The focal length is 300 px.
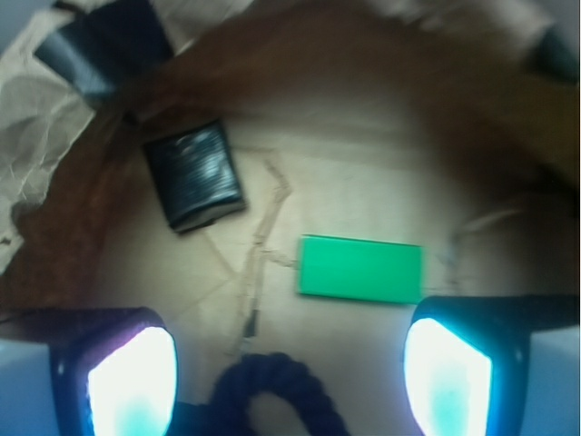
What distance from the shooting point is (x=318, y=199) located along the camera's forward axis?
16.9cm

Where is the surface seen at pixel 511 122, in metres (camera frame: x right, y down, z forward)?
(0.098, -0.042, 0.116)

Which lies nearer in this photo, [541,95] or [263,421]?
[541,95]

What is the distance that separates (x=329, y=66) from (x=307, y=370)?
148mm

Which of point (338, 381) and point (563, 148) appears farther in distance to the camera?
point (338, 381)

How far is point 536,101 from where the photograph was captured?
0.309 feet

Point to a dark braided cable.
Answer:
(273, 386)

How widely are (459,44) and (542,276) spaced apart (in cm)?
13.1

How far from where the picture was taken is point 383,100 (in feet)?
0.516

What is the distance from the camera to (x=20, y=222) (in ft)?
0.234

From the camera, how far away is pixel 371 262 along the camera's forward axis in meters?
0.148

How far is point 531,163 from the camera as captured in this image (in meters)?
0.153

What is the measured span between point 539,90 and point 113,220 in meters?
0.203

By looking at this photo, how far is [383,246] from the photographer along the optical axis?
149 mm

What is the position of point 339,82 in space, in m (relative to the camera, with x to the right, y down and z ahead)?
(0.033, -0.073, 0.154)

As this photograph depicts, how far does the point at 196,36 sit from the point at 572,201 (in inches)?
7.77

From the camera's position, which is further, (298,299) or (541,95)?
(298,299)

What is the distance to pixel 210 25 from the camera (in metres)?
0.099
